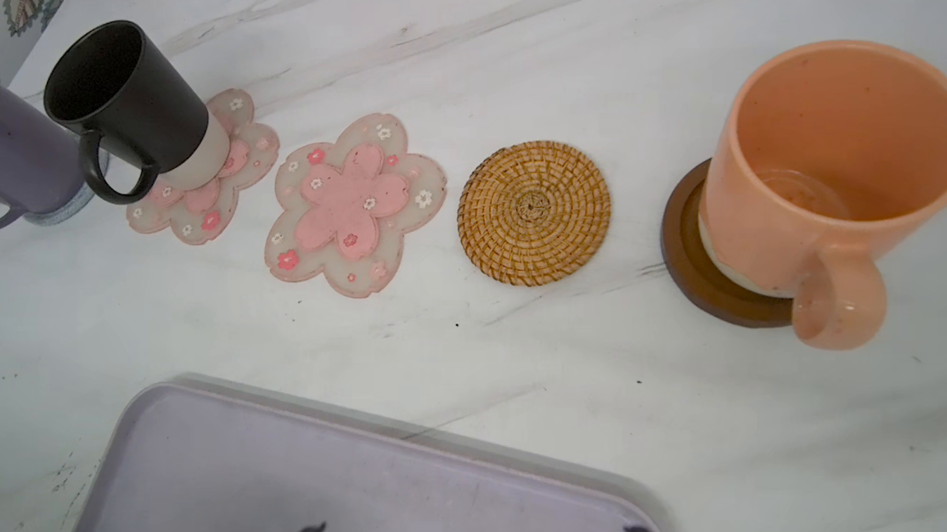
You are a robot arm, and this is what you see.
Jaw opening for the rattan coaster at pixel column 536, row 193 (centimetres)?
About 10.6 centimeters.
What distance separates the pink flower coaster at pixel column 358, row 190 from the camera (centimetres)?
About 37.9 centimeters.
